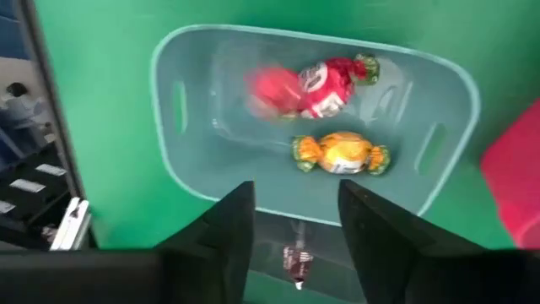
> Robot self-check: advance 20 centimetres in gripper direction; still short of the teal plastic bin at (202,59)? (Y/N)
N.
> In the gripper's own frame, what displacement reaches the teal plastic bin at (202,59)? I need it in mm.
Left: 52 millimetres / up: 49 millimetres / forward: 86 millimetres.
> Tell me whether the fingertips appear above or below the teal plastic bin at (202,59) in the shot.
Below.
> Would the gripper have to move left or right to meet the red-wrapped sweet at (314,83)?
Right.
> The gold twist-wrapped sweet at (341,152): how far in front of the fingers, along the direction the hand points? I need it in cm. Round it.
7 centimetres.
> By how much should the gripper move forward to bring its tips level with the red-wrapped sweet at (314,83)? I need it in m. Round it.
0.07 metres.
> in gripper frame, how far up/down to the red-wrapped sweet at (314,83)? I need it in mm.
Up: 36 millimetres.
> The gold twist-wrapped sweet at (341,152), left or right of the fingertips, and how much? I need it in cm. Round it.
Right: 4 centimetres.
